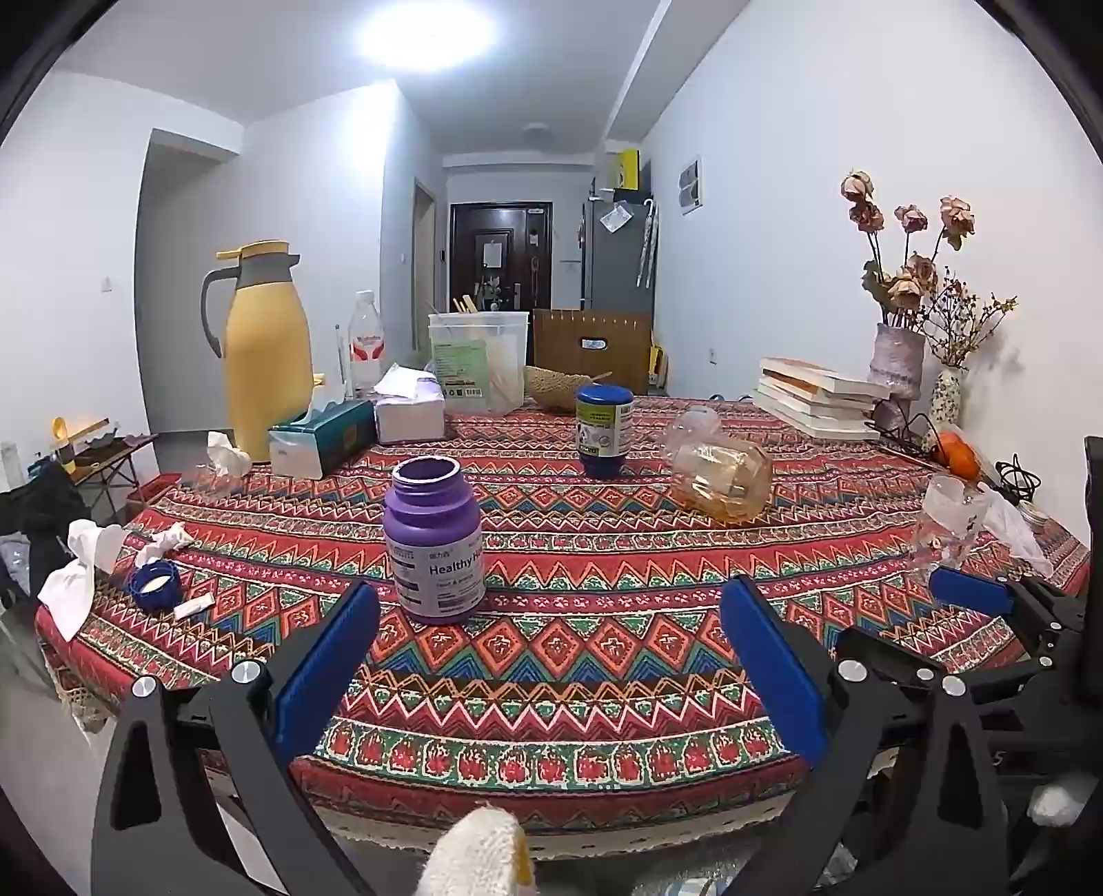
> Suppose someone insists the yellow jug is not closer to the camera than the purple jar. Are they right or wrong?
Right
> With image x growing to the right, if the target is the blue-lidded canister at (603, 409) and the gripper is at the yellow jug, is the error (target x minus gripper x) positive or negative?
Positive
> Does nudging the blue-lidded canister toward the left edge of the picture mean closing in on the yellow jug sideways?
Yes
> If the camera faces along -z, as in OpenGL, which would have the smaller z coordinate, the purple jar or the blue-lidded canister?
The blue-lidded canister
